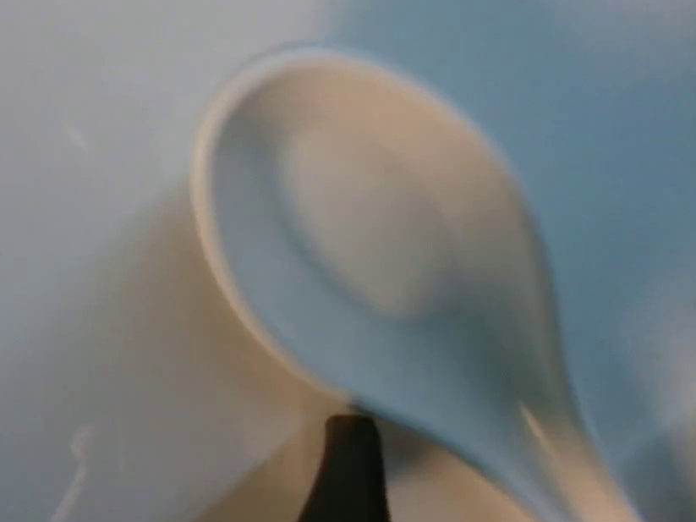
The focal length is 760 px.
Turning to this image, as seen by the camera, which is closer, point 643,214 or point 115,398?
point 115,398

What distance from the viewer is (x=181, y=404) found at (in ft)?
0.356

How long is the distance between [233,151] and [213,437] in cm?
4.2

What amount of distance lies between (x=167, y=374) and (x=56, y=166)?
3.3 centimetres

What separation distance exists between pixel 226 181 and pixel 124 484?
0.152 feet

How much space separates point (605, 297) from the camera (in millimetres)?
126

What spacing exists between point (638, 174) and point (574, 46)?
0.023m

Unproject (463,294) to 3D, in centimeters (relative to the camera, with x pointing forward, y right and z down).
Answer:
(12.0, 1.8, 0.5)

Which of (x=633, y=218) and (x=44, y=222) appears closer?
(x=44, y=222)

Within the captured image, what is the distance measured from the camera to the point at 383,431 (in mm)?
116

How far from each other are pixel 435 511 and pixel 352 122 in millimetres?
54

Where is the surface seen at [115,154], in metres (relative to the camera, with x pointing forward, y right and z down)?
(0.099, -0.031, -0.014)

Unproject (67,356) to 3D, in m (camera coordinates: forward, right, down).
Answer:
(0.103, -0.039, 0.013)

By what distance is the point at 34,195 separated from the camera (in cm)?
9.9

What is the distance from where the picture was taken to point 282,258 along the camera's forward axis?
11.1 cm

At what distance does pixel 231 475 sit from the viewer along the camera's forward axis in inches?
4.43

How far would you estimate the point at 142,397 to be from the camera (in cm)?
10.7

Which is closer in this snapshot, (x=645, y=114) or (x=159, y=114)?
(x=159, y=114)

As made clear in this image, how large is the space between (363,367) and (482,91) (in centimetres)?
4.4

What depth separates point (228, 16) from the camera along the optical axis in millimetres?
101

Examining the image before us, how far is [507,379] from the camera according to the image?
0.123 metres
